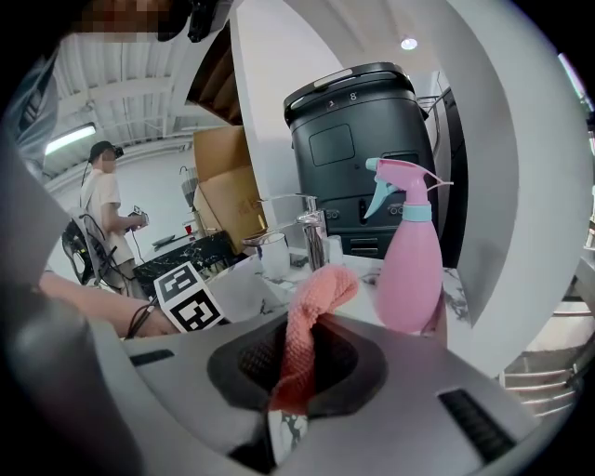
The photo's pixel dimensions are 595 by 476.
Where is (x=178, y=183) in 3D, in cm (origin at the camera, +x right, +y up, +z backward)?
(-255.0, 123.1, -227.8)

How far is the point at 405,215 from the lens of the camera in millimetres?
128

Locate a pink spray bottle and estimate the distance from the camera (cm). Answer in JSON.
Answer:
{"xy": [409, 260], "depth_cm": 12.9}

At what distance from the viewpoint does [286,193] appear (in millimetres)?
777

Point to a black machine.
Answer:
[363,157]

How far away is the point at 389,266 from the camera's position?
15.6 cm

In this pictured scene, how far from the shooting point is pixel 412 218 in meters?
0.121

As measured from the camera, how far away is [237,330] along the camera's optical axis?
67 millimetres

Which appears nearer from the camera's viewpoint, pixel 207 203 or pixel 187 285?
pixel 187 285

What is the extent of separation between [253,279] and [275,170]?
59.3 cm

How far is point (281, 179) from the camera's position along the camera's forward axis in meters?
0.739

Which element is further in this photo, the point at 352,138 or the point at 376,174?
the point at 352,138

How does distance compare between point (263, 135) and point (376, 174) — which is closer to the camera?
point (376, 174)

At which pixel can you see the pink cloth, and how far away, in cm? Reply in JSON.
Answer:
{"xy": [311, 306], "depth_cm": 8.8}

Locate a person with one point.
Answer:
(101, 218)

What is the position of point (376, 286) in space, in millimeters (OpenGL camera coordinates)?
(139, -81, -230)

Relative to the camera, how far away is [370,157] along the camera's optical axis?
0.389 m

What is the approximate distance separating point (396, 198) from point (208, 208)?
90.5cm

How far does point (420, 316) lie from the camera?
0.124m

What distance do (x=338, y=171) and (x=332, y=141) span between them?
11.0cm

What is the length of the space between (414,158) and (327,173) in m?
0.301
